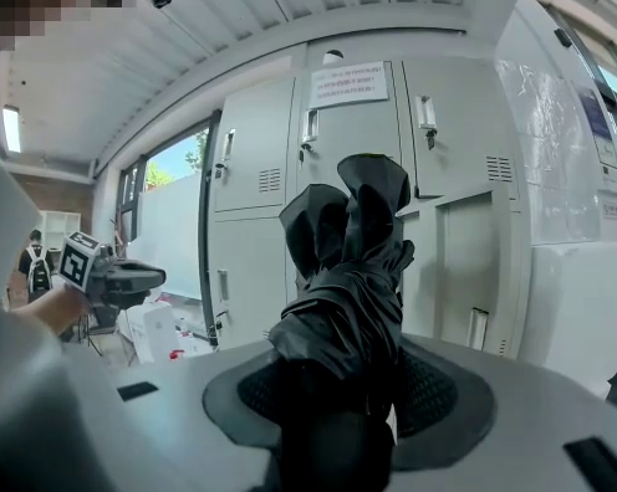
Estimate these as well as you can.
Which is closer to where the photo was taken from, the spot at pixel column 207, row 162 or the spot at pixel column 434, row 266?
Answer:
spot at pixel column 434, row 266
Along the viewing direction, how far away is the spot at pixel column 200, row 179? In millimeters, please. Digits only.
Answer:
1708
Estimate how far from the lens the spot at pixel column 346, row 80 is. In millimeters, please. Digits only.
Answer:
432
what depth is the spot at pixel column 255, row 173 at
In millimeters, please. Digits only.
Answer:
542
How far from the camera would you say the spot at pixel column 248, row 159 is? In millimeters, please. Digits only.
Answer:
553
